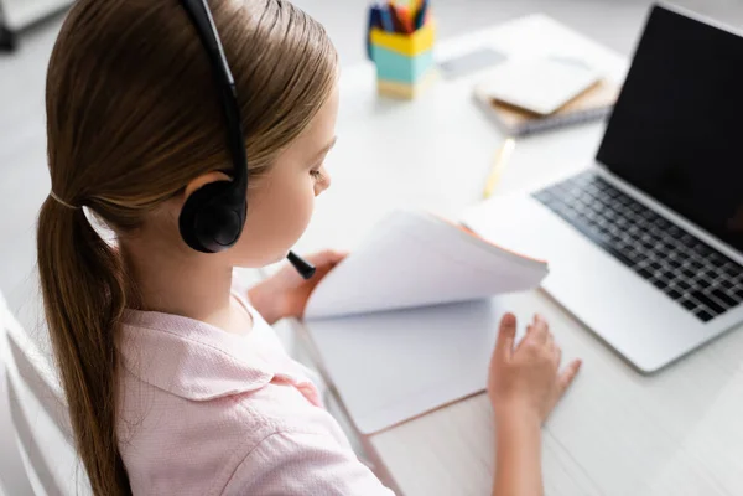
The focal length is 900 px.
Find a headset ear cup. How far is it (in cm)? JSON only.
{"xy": [212, 218], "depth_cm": 68.7}
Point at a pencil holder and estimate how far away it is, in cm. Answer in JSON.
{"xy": [404, 61], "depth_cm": 124.4}
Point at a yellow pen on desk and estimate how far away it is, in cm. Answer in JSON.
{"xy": [499, 165], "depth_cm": 111.6}
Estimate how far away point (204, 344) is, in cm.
74.9
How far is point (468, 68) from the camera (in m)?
1.335
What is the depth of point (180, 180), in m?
0.684
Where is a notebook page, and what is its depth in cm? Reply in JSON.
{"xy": [408, 360], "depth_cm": 87.6}
